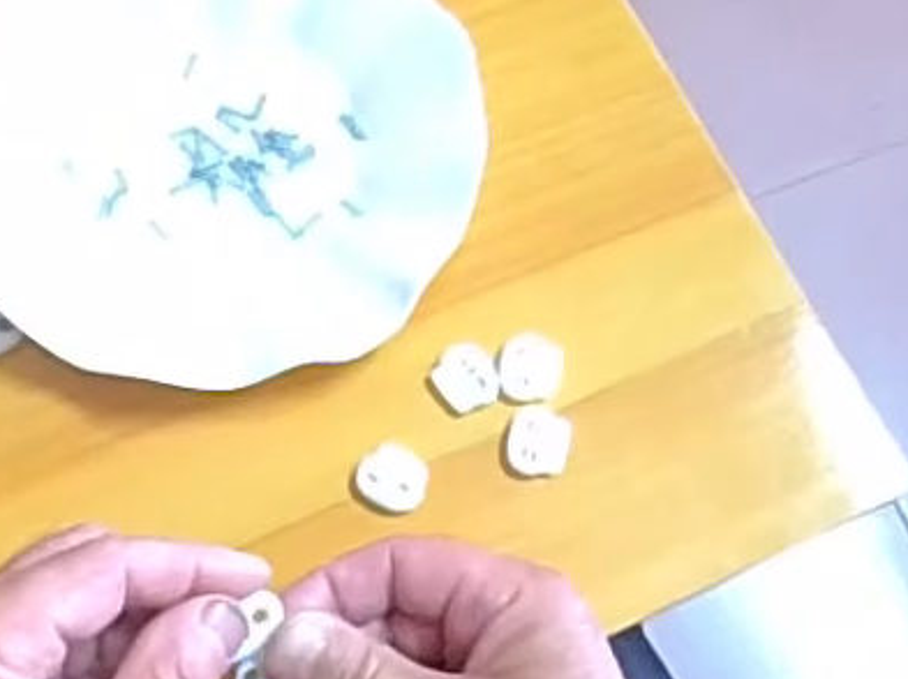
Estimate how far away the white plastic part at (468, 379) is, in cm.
44.3
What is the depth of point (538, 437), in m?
0.43
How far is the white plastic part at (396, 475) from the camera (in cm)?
43.2
